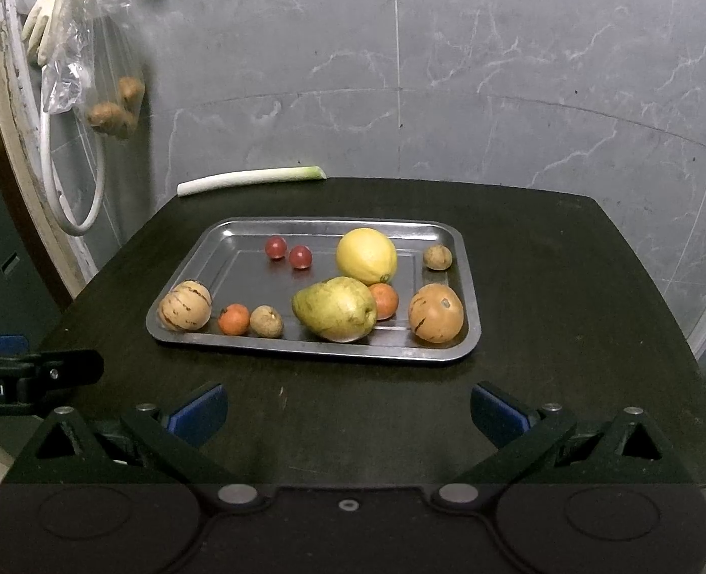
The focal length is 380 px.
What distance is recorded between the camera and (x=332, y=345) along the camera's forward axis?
27.8 cm

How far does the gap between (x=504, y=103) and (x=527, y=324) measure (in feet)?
1.038

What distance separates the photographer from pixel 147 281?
38.3 centimetres

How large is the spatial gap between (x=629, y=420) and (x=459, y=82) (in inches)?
18.88

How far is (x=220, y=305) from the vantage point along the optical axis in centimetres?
34.8

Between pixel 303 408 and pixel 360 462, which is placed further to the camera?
pixel 303 408

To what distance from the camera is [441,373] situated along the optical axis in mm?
270

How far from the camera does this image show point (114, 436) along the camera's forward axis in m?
0.074

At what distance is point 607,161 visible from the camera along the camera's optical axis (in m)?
0.447

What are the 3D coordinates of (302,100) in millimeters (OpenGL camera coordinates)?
(-70, 264, -484)

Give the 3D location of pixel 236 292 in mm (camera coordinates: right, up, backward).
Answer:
(-115, -5, -360)

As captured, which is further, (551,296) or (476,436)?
(551,296)

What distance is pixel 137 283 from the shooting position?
1.252ft

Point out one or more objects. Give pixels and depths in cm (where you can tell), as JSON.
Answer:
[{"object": "green pear", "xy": [336, 308], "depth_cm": 26.5}, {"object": "yellow lemon", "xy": [366, 255], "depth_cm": 31.6}, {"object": "leek stalk", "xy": [251, 179], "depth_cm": 54.8}, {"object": "steel tray", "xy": [468, 299]}]

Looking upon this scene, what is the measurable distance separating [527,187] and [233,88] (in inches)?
18.08

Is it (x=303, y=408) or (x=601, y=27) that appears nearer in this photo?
(x=303, y=408)

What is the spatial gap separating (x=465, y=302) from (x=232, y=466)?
22.1 centimetres

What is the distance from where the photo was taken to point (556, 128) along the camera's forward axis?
1.451 ft
